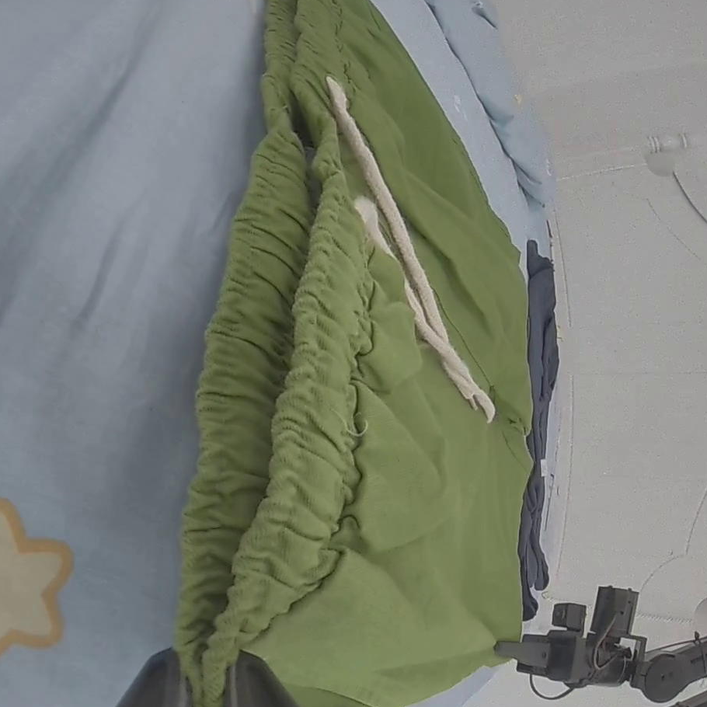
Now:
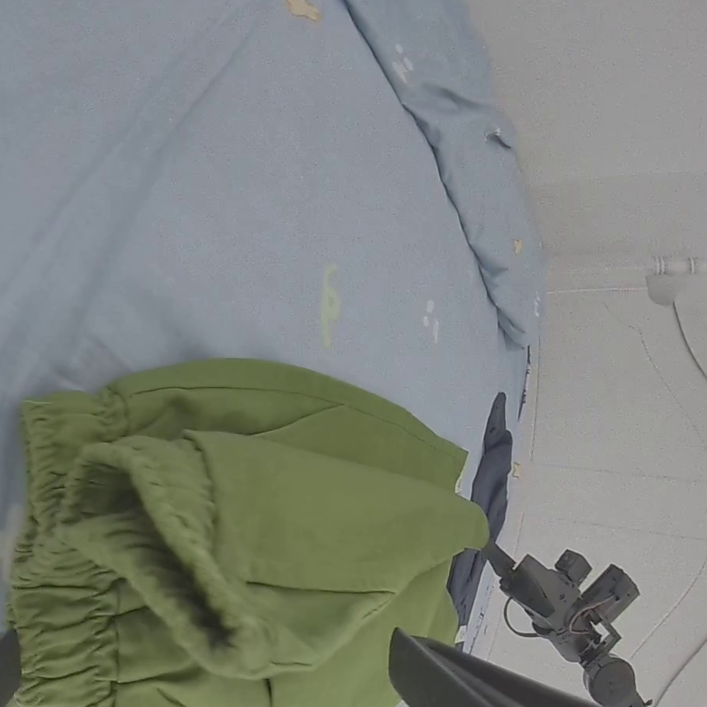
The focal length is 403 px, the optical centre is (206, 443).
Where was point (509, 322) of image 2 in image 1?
[525, 174]
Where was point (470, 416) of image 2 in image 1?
[509, 225]
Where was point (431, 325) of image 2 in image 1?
[460, 116]
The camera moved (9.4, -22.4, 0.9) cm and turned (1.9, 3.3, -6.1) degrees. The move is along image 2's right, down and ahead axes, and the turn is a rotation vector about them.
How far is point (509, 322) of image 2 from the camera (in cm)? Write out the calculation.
Match in image 1: (525, 174)
Lens distortion: too large to triangulate
Depth by eye ≈ 62.0 cm
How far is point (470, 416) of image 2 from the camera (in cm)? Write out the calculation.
Match in image 1: (509, 225)
Lens distortion: too large to triangulate
Depth by eye ≈ 49.6 cm
